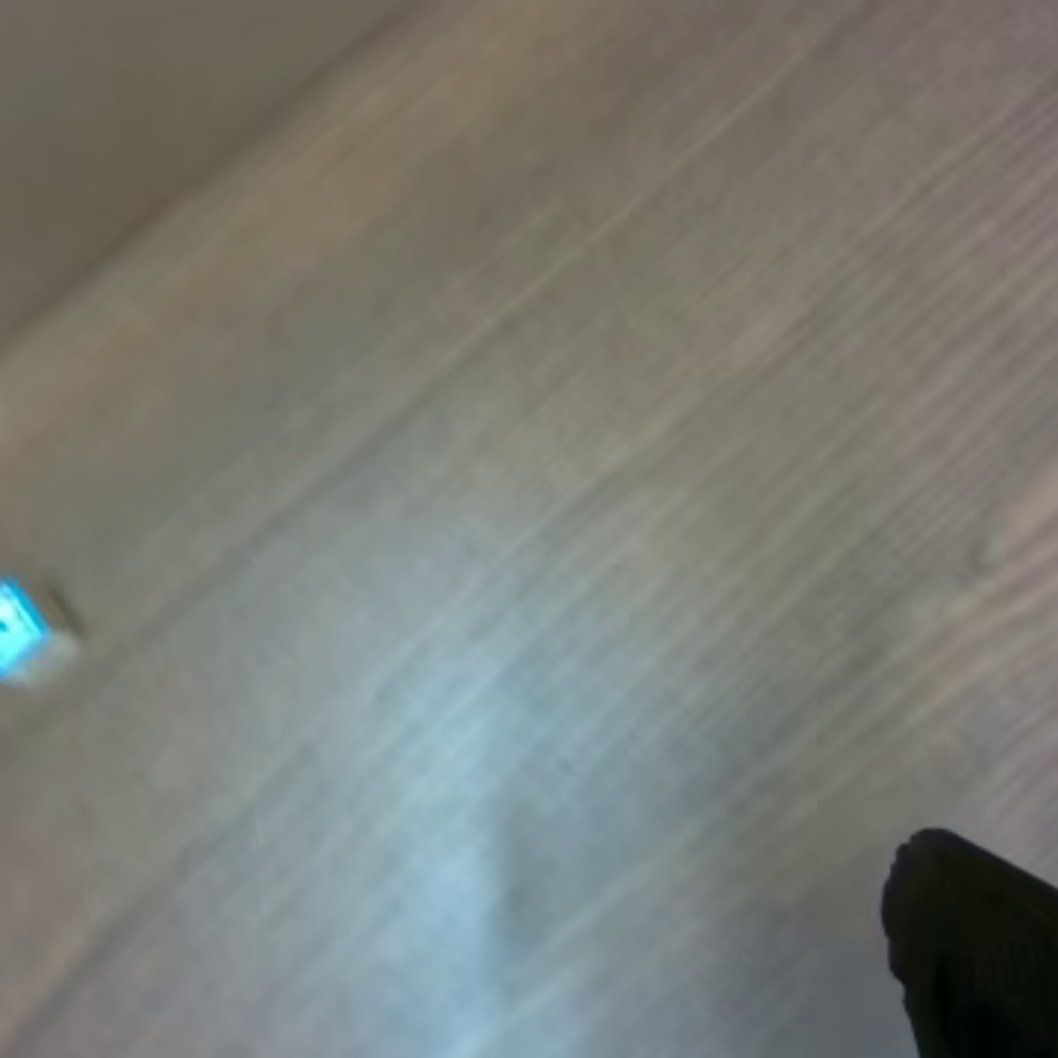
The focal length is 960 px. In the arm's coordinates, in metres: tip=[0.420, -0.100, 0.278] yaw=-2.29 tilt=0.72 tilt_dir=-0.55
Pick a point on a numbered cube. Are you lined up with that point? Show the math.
Numbered cube: at (19, 633)
Where the gripper would land if lowered vertically: (547, 818)
Error right in the picture ≈ -0.215 m
Error up in the picture ≈ 0.072 m
Picture right, in the arm's axes = (cos(yaw), sin(yaw)) = (cos(-2.29), sin(-2.29)) = (-0.659, -0.752)
Picture up, in the arm's axes = (-sin(yaw), cos(yaw)) = (0.752, -0.659)
Move = error right × picture right + error up × picture up = -0.215 × (-0.659, -0.752) + 0.072 × (0.752, -0.659) = (0.196, 0.114) m
New position = tip + move = (0.420, -0.100) + (0.196, 0.114) = (0.616, 0.014) m
Distance to move = √(0.196² + 0.114²) = 0.227 m
Lined up (within 0.02 m)? 0.227 ≥ 0.02, so no
